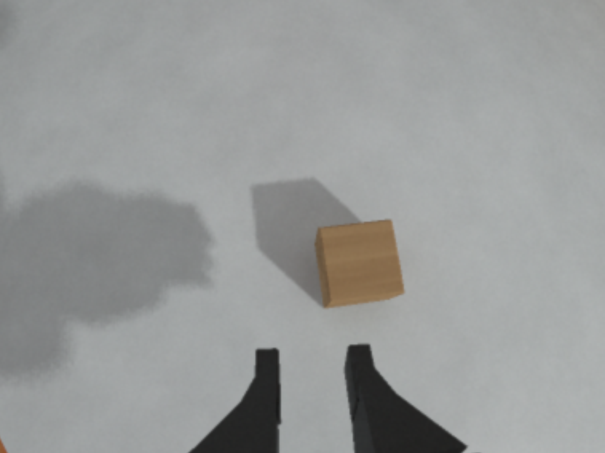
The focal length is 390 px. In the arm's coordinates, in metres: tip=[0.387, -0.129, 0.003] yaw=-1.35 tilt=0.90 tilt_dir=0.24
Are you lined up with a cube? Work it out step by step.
Cube: pixel (358, 263)
Spot straight below the gripper: (306, 350)
Error right in the image ≈ 0.026 m
Error up in the image ≈ 0.043 m
Image right, in the arm's axes = (cos(yaw), sin(yaw)) = (cos(-1.35), sin(-1.35)) = (0.219, -0.976)
Image up, in the arm's axes = (-sin(yaw), cos(yaw)) = (0.976, 0.219)
Move = error right × image right + error up × image up = 0.026 × (0.219, -0.976) + 0.043 × (0.976, 0.219) = (0.048, -0.016) m
Goal = tip + move = (0.387, -0.129) + (0.048, -0.016) = (0.435, -0.145) m
Distance to move = √(0.048² + (-0.016)²) = 0.051 m
Lined up (within 0.02 m)? 0.051 ≥ 0.02, so no
